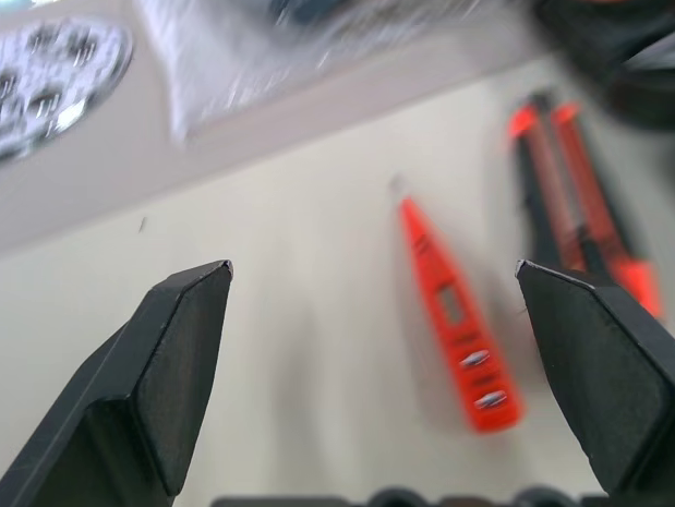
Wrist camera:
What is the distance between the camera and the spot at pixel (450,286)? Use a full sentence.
The distance from the camera to the spot at pixel (450,286) is 165 mm.
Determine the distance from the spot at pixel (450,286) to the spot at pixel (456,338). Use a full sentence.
Between the spot at pixel (450,286) and the spot at pixel (456,338), the distance is 22 mm.
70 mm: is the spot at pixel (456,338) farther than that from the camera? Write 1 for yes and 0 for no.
1
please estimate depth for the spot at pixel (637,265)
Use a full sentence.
The spot at pixel (637,265) is at a depth of 151 mm.
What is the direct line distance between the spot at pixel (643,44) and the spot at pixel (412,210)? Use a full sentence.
The Euclidean distance from the spot at pixel (643,44) to the spot at pixel (412,210) measures 141 mm.
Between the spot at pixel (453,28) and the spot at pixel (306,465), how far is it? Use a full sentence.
The segment joining the spot at pixel (306,465) and the spot at pixel (453,28) has a length of 262 mm.
